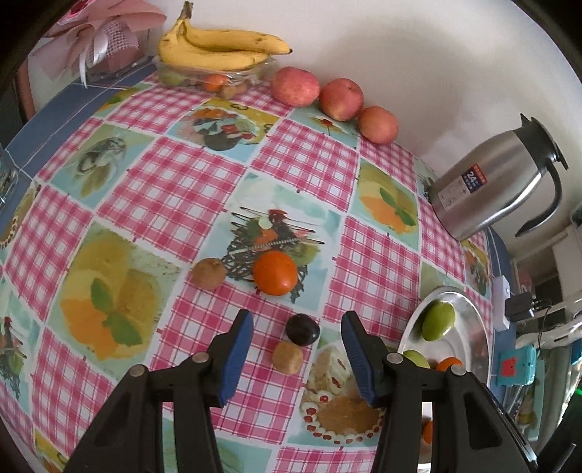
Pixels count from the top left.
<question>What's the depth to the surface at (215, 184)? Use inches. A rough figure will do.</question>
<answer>8 in</answer>
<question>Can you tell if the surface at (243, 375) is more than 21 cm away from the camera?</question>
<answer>No</answer>
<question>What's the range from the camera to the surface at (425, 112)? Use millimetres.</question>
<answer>302 mm</answer>
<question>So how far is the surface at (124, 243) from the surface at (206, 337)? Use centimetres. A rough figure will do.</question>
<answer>11 cm</answer>
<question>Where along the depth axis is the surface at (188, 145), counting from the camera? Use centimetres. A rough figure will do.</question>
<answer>21 cm</answer>
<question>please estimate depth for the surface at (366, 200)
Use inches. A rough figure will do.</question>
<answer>11 in</answer>
